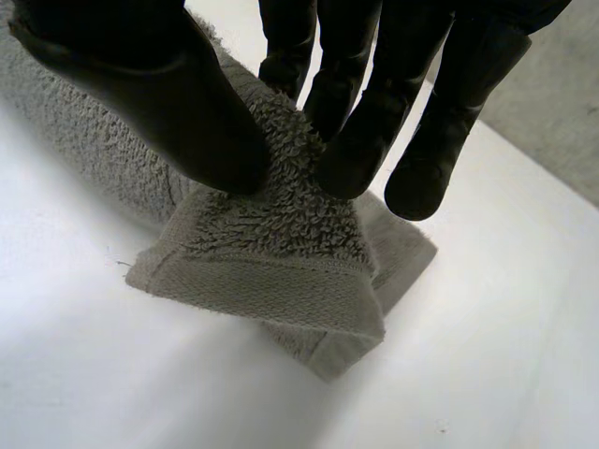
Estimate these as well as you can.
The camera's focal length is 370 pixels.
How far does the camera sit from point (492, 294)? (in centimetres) 35.0 cm or so.
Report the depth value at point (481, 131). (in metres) Depth: 0.621 m.
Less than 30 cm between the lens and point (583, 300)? Nope
